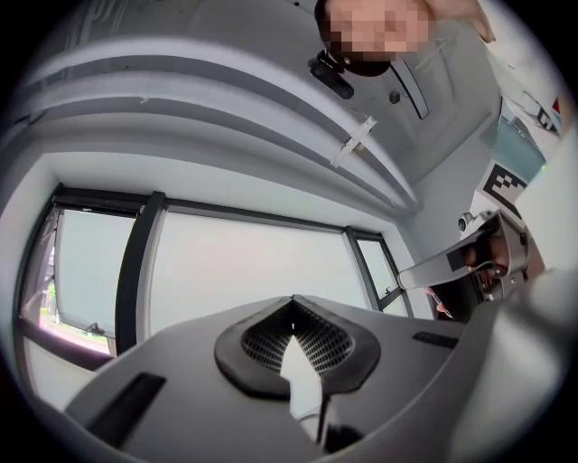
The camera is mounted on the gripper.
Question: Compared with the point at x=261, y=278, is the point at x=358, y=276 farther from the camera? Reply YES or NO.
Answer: YES.

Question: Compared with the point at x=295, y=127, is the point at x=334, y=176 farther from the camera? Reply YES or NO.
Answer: YES.

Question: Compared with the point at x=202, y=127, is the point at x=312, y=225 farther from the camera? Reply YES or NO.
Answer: YES.

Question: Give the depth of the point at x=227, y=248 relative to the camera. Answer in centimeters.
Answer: ~77.2 centimeters.

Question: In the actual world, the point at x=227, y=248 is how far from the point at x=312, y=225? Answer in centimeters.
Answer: ~73.0 centimeters.

